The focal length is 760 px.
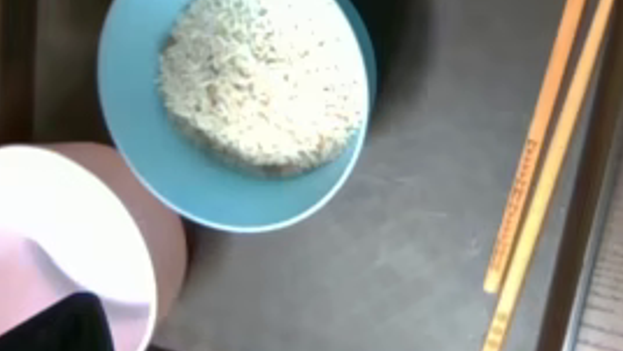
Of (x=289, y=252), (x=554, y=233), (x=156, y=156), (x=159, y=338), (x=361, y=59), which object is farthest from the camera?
(x=159, y=338)

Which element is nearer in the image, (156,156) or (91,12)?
(156,156)

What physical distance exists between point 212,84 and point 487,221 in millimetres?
135

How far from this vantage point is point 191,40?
342mm

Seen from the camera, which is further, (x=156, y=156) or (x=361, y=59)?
(x=156, y=156)

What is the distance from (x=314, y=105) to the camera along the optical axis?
0.33 metres

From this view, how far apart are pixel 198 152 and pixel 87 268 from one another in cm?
11.1

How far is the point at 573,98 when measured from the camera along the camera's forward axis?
29.6 centimetres

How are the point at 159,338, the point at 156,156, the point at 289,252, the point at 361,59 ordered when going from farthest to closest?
the point at 159,338 > the point at 289,252 > the point at 156,156 > the point at 361,59

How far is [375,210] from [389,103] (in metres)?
0.05

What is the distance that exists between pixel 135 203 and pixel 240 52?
0.08 metres

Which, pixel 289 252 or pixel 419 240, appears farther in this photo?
pixel 289 252

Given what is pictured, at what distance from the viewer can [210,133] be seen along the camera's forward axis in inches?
13.82

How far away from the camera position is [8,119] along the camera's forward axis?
0.41 m

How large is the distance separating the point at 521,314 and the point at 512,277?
1.9 cm

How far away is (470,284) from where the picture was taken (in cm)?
34.2

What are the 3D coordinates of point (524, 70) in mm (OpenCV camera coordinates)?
(89, -43, 304)

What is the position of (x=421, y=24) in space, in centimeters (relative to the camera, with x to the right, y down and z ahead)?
(4.7, -6.5, 31.6)

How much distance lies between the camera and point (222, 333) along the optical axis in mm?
405

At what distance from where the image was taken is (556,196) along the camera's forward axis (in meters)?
0.31

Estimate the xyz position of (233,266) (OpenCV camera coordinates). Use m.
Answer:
(-0.037, 0.043, 0.390)

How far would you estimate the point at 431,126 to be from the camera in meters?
0.33

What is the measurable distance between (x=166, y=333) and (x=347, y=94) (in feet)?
0.57
